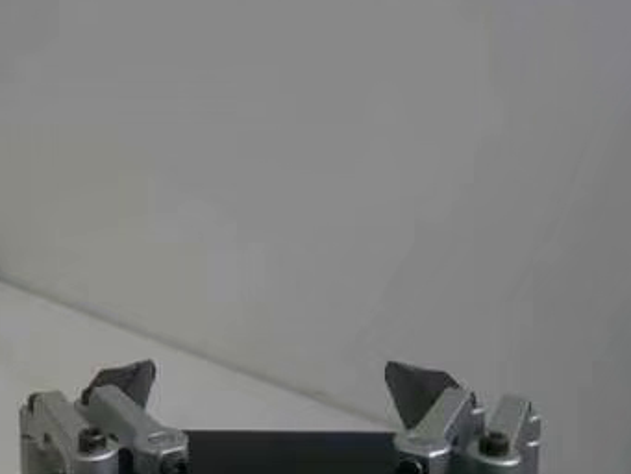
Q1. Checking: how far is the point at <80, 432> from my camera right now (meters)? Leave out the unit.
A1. 0.144

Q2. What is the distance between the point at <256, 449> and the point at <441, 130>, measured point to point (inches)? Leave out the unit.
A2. 14.8

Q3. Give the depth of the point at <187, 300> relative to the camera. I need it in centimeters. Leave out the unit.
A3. 55.9

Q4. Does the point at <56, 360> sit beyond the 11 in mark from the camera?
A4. Yes.

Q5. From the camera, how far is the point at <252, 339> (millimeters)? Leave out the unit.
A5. 555

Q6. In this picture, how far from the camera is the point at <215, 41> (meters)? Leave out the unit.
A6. 0.520

